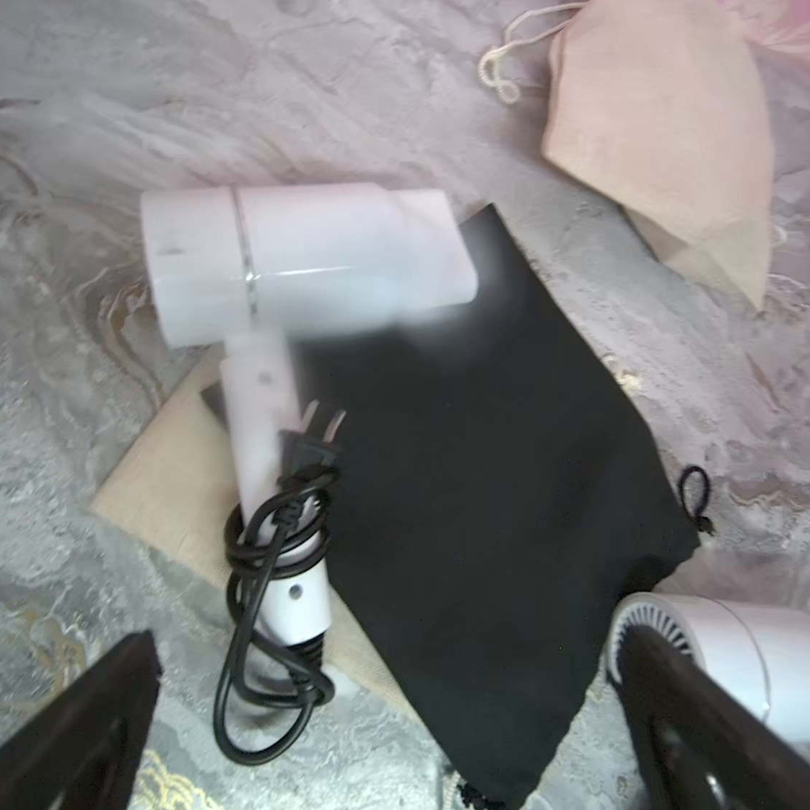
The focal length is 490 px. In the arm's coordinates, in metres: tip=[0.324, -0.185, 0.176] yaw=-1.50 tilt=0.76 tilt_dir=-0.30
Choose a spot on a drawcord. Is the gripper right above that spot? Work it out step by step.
Drawcord: at (490, 66)
Where the gripper would land: (298, 569)
Error right in the image ~ 0.135 m
Error up in the image ~ 0.318 m
Image right, in the arm's axes = (cos(yaw), sin(yaw)) = (cos(-1.50), sin(-1.50)) = (0.071, -0.997)
Image up, in the arm's axes = (-sin(yaw), cos(yaw)) = (0.997, 0.071)
Move = error right * image right + error up * image up = 0.135 * (0.071, -0.997) + 0.318 * (0.997, 0.071) = (0.327, -0.112) m
New position = tip + move = (0.324, -0.185) + (0.327, -0.112) = (0.651, -0.297) m
Length of the move = sqrt(0.327**2 + (-0.112)**2) = 0.346 m
Lined up (within 0.02 m)? 0.346 >= 0.02, so no
